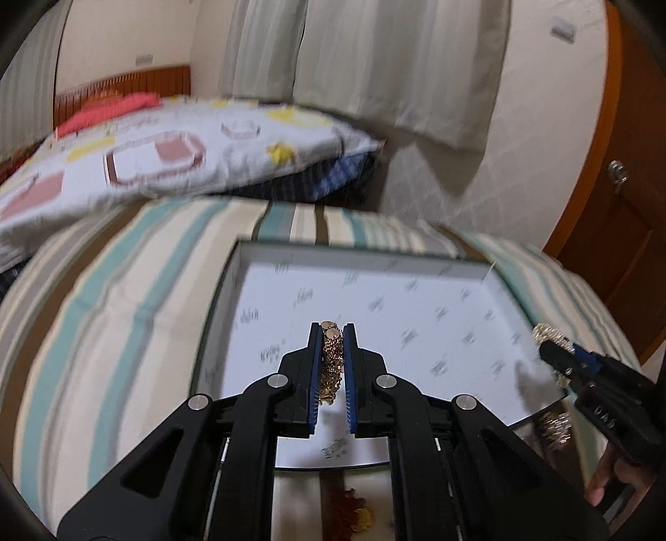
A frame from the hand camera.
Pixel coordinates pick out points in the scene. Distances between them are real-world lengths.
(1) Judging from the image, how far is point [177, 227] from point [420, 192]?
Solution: about 85.8 centimeters
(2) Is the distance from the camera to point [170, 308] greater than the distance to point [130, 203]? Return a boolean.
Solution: false
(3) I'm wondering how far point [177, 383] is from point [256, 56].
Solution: about 142.1 centimeters
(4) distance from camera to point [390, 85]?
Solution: about 71.2 centimeters
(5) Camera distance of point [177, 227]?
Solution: about 30.6 centimeters
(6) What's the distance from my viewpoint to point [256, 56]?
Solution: about 92.4 centimeters
